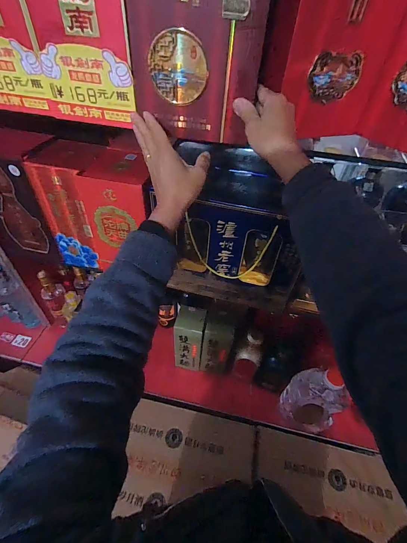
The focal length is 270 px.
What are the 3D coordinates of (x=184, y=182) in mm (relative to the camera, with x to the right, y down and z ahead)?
(-25, -118, 359)

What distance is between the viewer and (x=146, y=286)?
313mm

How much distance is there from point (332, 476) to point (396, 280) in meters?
0.75

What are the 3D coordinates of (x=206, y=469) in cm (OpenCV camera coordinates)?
(0.8, 53.2, 72.4)

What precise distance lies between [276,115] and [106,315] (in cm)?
30.8

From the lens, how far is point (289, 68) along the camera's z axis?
360 millimetres

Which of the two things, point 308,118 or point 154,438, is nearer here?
point 308,118

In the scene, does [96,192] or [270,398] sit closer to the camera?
[96,192]

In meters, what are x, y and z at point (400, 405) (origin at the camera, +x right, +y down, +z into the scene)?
(0.159, 0.108, 0.217)

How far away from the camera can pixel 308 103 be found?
39.2 cm

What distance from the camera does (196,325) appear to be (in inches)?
31.36

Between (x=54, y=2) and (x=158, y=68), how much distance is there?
0.15 m

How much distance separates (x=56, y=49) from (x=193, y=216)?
322 mm

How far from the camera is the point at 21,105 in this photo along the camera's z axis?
43.5 centimetres

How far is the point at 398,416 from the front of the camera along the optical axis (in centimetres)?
21.7

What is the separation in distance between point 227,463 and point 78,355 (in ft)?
2.21

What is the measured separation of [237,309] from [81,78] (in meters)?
0.63

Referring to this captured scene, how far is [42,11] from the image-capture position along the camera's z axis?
1.126 feet

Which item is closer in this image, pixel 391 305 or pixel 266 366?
pixel 391 305

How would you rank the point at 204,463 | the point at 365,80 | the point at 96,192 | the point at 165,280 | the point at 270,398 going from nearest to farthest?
the point at 165,280
the point at 365,80
the point at 96,192
the point at 204,463
the point at 270,398

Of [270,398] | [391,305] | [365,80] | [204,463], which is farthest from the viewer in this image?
[270,398]

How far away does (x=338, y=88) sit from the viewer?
0.40 metres

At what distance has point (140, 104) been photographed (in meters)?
0.39
